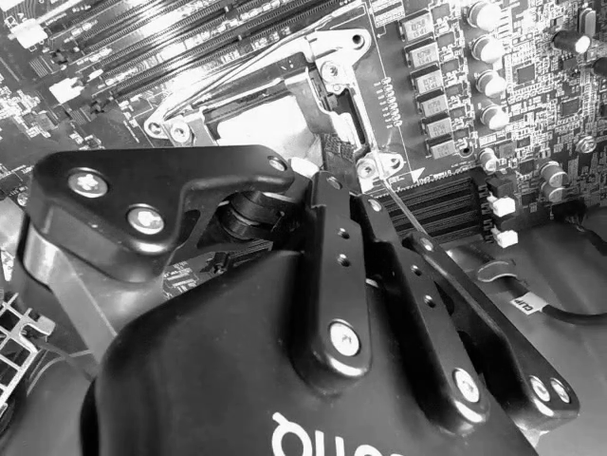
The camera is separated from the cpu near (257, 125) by 15.9 centimetres.
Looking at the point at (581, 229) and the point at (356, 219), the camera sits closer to the point at (356, 219).
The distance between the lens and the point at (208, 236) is 10.8 centimetres.
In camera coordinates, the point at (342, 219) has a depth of 10.5 centimetres.
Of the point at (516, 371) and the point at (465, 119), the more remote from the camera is the point at (465, 119).
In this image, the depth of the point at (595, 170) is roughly 17.7 centimetres.
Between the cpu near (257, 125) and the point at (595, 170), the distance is 16.0 centimetres.
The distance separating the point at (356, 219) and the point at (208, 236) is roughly 4.9 centimetres.
